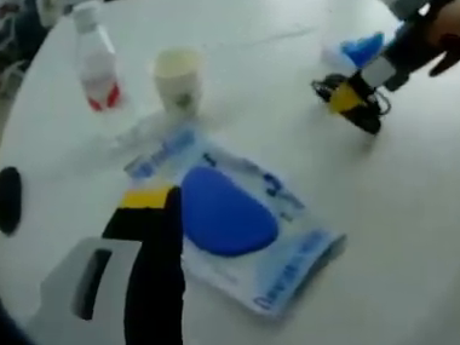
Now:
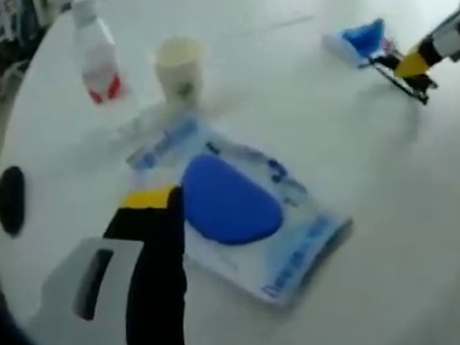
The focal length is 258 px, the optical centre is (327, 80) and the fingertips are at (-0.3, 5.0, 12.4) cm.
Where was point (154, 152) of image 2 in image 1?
[152, 162]
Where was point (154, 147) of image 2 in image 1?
[151, 157]
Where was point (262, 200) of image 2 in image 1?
[257, 213]
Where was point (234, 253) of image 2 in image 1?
[227, 265]
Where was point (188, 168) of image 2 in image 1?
[185, 179]
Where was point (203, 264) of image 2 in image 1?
[198, 275]
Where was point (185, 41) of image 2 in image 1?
[184, 52]
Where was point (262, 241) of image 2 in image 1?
[255, 254]
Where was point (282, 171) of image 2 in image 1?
[277, 185]
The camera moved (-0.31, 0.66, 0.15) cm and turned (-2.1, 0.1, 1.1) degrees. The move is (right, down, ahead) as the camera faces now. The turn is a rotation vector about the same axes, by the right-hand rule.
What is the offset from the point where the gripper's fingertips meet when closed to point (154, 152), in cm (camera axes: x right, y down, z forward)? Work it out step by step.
Same point in image 1: (152, 162)
Lens distortion: too large to triangulate
Depth by eye ~ 21.7 cm
Right of the camera ~ -17.9 cm
Down from the camera ~ 7.5 cm
From the fingertips = (right, down, depth) - fingertips = (-17.9, 7.5, 21.7) - (-0.3, 5.0, 12.4) = (-17.6, 2.5, 9.3) cm
Would closing now pinch that exact spot? no
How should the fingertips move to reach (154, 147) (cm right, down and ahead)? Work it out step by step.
Same point in image 1: (151, 157)
Lens distortion: too large to triangulate
Depth by eye ~ 21.9 cm
Right of the camera ~ -18.1 cm
Down from the camera ~ 7.0 cm
From the fingertips = (right, down, depth) - fingertips = (-18.1, 7.0, 21.9) - (-0.3, 5.0, 12.4) = (-17.8, 2.0, 9.5) cm
Would closing now pinch that exact spot? no
